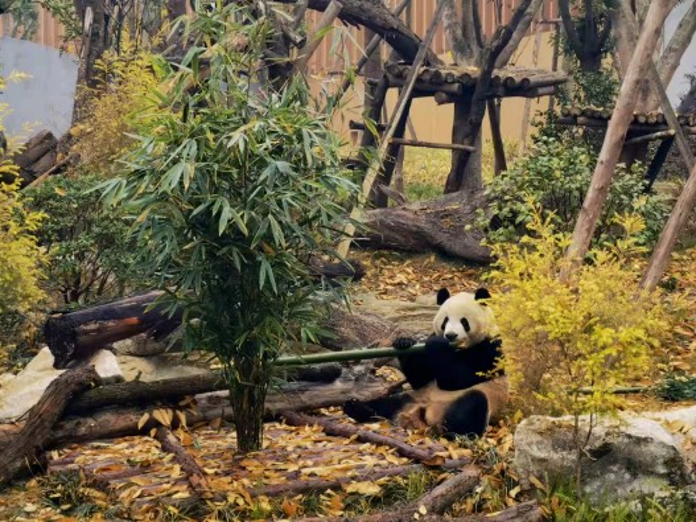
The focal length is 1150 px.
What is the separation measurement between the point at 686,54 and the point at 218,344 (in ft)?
49.3

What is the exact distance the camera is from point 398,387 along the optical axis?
7.01m

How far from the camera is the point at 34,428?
579cm

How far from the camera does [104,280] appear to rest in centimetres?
922

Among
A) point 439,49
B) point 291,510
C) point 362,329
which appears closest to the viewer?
point 291,510

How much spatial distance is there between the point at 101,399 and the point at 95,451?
296 millimetres

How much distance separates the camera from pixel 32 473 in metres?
5.77

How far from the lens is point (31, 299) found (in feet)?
26.4

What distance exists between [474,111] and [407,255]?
2166mm

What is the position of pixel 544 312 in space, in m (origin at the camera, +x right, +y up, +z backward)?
(1.00, -0.26, -5.97)

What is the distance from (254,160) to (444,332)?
163 cm

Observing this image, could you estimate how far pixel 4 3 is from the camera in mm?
13355

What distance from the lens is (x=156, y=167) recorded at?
542cm

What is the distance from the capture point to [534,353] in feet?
20.5

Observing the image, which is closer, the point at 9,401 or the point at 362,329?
the point at 9,401

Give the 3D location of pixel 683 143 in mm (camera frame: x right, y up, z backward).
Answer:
(2629, 923, -9219)

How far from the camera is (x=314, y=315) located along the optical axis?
233 inches

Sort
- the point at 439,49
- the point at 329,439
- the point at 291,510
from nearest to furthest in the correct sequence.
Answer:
the point at 291,510 < the point at 329,439 < the point at 439,49

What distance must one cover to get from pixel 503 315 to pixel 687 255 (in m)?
5.63

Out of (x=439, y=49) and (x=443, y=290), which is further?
(x=439, y=49)

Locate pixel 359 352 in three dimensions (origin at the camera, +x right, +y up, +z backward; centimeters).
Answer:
(7, -51, -651)

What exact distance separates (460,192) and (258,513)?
671 cm
